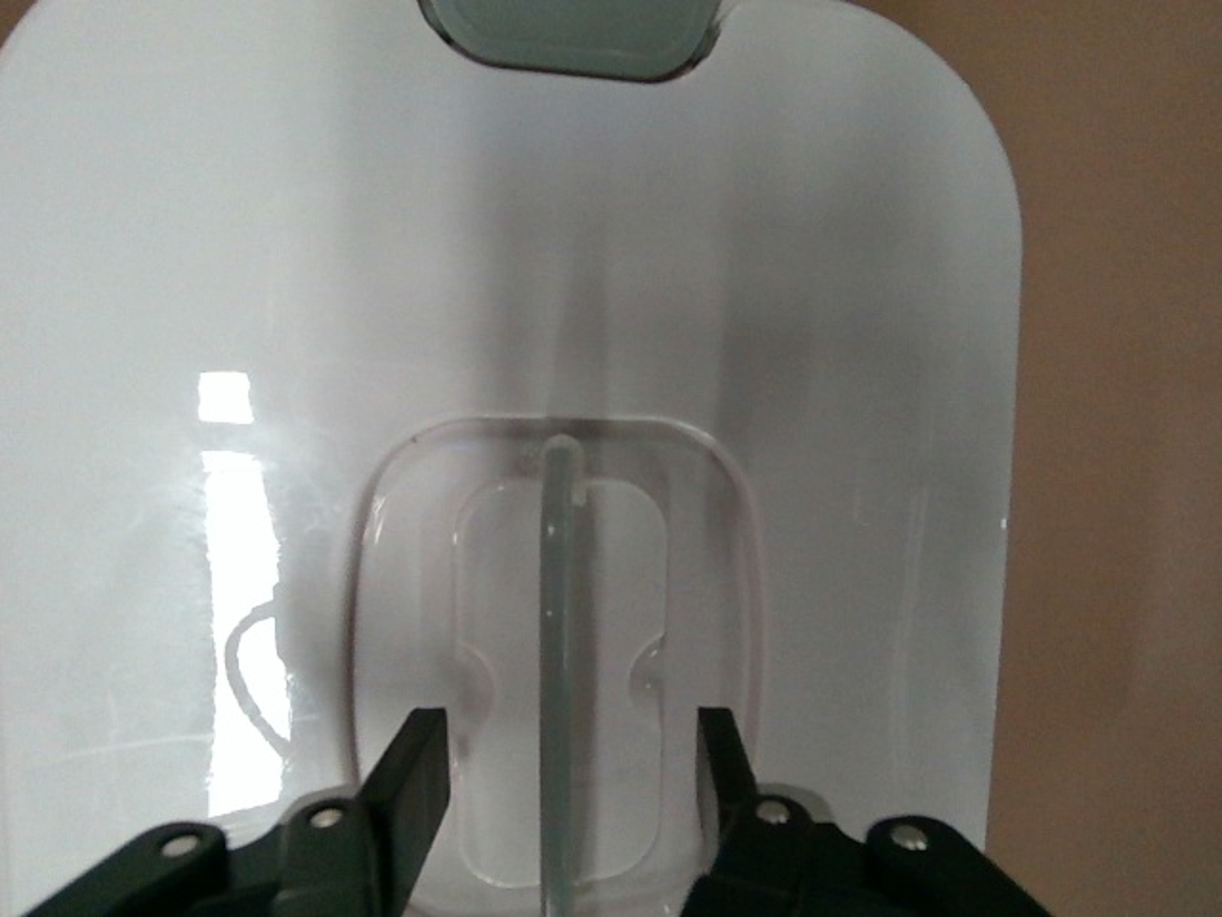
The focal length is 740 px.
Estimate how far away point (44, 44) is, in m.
0.146
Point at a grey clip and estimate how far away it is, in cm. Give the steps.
Pixel: (568, 35)
Edge pixels: (447, 42), (715, 42)
Size in the image = 715 - 447 = 268 px
True size: about 6.4 cm
Distance from the camera = focal length * true size / size in the image = 740 * 6.4 / 268 = 17.7 cm
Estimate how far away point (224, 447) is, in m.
0.163
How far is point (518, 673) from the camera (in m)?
0.179
